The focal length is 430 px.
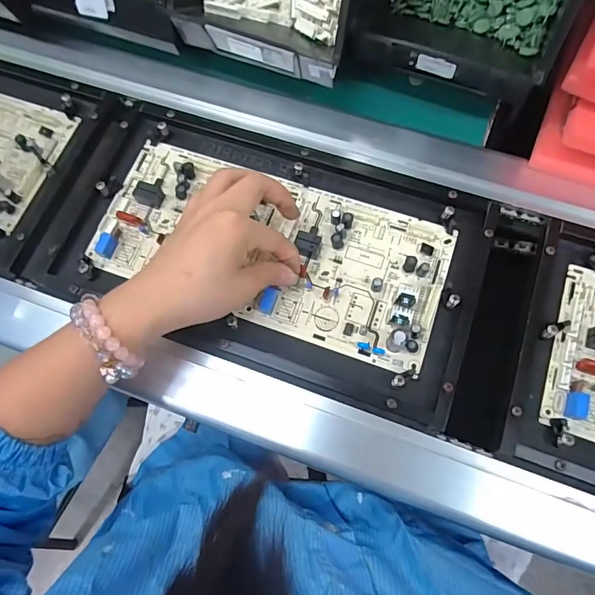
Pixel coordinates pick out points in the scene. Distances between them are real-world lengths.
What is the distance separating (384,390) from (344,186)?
17.8 cm

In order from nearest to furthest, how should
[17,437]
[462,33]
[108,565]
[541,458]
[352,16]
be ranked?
[108,565] < [17,437] < [541,458] < [352,16] < [462,33]

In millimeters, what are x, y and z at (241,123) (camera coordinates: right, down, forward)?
(-52, -161, 402)

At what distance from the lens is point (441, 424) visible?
12.07 inches

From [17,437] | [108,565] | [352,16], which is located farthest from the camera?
[352,16]

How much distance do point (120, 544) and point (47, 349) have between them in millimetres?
119

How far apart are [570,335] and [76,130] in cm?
46.2

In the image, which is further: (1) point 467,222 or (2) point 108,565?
(1) point 467,222

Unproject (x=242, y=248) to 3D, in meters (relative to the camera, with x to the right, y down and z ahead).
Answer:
(-0.036, -0.031, 0.279)

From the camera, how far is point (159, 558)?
0.25m

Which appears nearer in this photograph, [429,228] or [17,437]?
[17,437]

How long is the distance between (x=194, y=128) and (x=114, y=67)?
0.12 metres

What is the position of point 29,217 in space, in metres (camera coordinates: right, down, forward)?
(-0.234, -0.070, 0.378)

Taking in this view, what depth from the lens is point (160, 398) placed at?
0.32 m

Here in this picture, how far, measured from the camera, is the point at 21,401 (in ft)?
0.82

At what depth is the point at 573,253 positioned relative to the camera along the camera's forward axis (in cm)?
35.3

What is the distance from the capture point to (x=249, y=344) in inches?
13.11

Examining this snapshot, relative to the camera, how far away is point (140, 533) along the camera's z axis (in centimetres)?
25.2

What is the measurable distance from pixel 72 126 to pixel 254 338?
274 mm

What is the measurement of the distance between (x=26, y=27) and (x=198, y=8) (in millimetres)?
179

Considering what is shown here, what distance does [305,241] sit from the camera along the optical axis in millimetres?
350

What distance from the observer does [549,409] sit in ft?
1.03

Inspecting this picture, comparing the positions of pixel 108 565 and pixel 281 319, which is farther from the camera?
pixel 281 319
